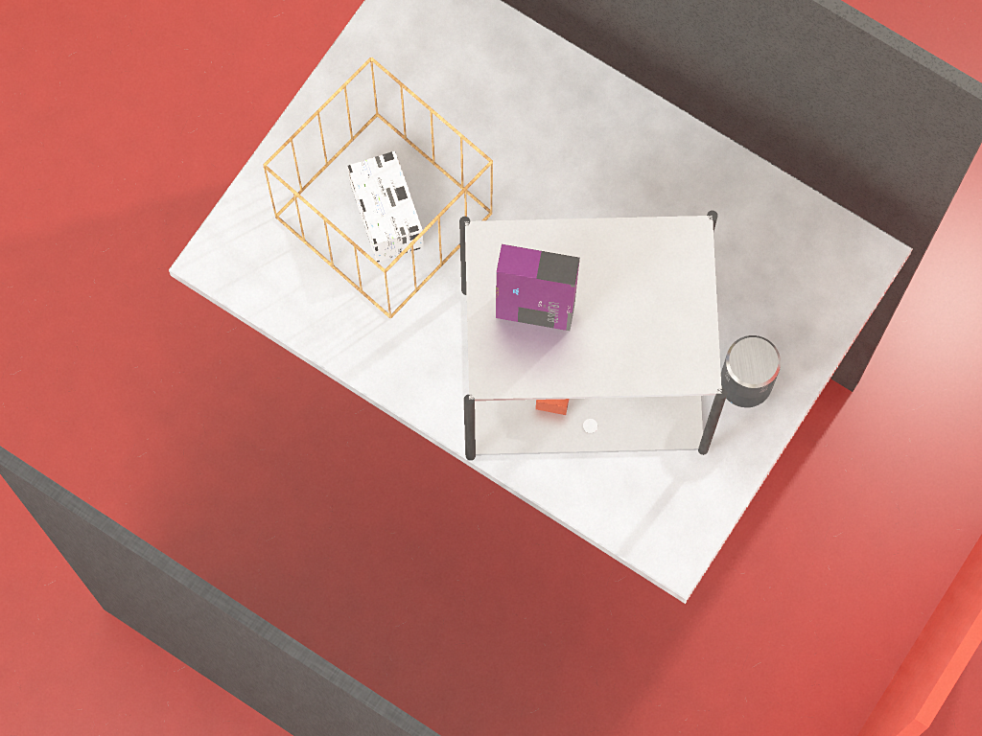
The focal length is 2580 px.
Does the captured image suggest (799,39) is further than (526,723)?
No

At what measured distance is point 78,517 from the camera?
11.080ft

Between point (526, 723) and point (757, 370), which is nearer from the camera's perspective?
point (757, 370)

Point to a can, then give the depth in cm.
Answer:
[750, 371], 346.3 cm

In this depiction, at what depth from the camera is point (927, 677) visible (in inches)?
138.29

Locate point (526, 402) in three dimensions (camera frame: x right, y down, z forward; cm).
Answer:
(5.0, 4.7, 355.6)

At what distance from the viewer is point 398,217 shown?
11.660ft

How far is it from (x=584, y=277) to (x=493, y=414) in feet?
1.064

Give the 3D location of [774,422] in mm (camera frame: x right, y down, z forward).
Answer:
(391, 75, 3557)

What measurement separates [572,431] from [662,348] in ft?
0.999

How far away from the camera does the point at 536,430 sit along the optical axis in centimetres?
354.5

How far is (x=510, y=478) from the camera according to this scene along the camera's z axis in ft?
11.596

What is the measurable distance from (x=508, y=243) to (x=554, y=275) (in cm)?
22.5

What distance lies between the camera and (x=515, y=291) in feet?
10.405

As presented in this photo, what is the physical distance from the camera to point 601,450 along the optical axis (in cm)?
353.7

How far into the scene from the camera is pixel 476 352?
3280mm

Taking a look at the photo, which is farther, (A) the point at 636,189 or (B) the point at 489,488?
(B) the point at 489,488

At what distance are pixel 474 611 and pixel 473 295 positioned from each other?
124.7 cm
